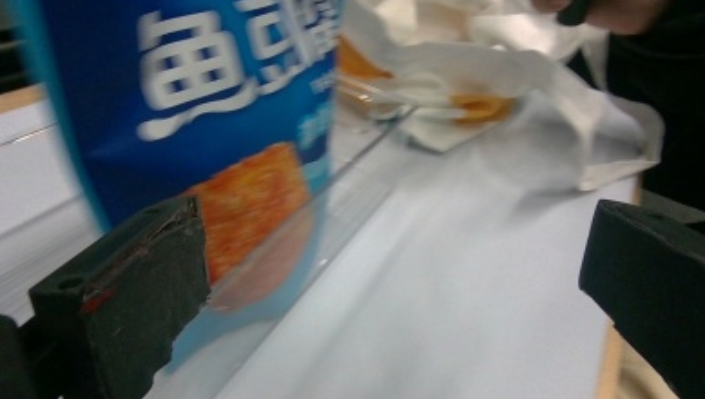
[request] At what distance from the camera does the blue bag at [198, 100] appear in mm? Answer in JSON.
[reply] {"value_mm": 135}
[request] Tell me by how much the spot at pixel [394, 104] is farther from the camera than the spot at pixel [309, 133]. Answer in mm. Answer in JSON.
[reply] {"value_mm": 184}
[request] Which is closer: the white cloth at [519, 82], the spot at pixel [48, 89]? Answer in JSON.
[reply] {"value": "spot at pixel [48, 89]"}
[request] How far is the spot at pixel [539, 374] from me, looking through this camera in mm? Answer in JSON.
[reply] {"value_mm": 222}
[request] Please report the distance between the lens and the spot at pixel [430, 109]. Answer in mm. Answer in JSON.
[reply] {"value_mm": 364}
[request] Which one is closer to the lens, the spot at pixel [256, 398] or the spot at pixel [17, 194], in this image? Answer in JSON.
[reply] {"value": "spot at pixel [256, 398]"}
